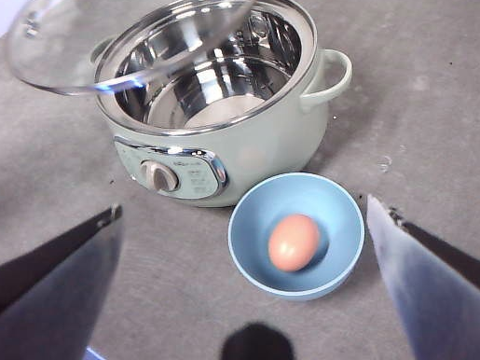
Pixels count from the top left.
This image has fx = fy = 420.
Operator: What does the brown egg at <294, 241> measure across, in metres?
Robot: Approximately 0.042 metres.
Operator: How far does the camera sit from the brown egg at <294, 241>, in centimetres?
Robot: Approximately 38.0 centimetres.
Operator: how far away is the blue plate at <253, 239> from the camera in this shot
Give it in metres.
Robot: It's roughly 0.403 metres from the lens.
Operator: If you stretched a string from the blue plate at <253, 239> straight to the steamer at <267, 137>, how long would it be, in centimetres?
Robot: The distance is about 10.1 centimetres.
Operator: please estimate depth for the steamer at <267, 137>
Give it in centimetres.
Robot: I'd estimate 38.2 centimetres.
